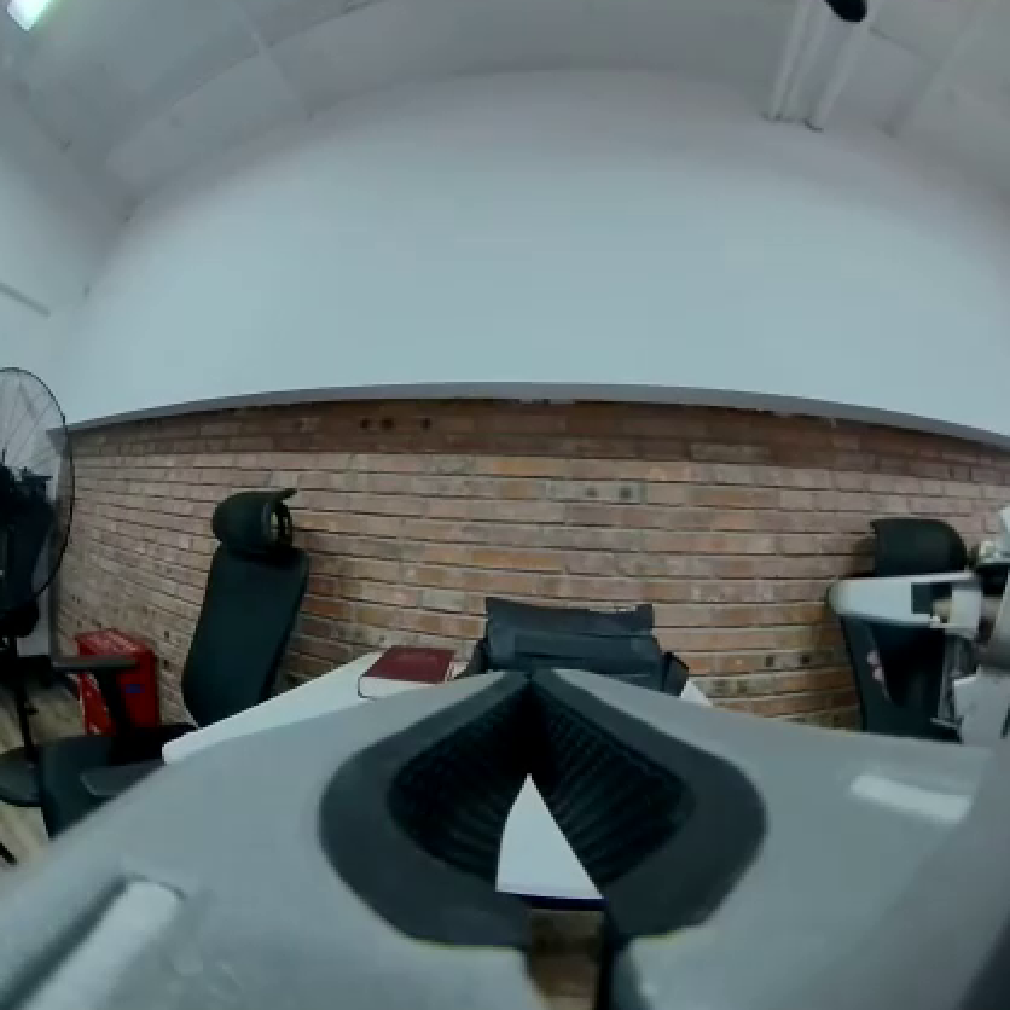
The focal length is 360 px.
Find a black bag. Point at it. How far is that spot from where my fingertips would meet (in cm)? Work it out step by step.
Where the fingertips would meet: pixel (555, 666), depth ~ 11.0 cm
Black bag: pixel (569, 641), depth ~ 58.5 cm
Ahead = object depth - fingertip depth = 58.5 - 11.0 = 47.5 cm
Right of the fingertips ~ 5.6 cm
Down from the fingertips ~ 18.7 cm
Straight-line distance = sqrt(ahead**2 + right**2 + down**2) = sqrt(47.5**2 + 5.6**2 + 18.7**2) = 51.4 cm
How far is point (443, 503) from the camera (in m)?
0.920
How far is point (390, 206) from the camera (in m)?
0.933
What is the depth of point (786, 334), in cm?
75.0
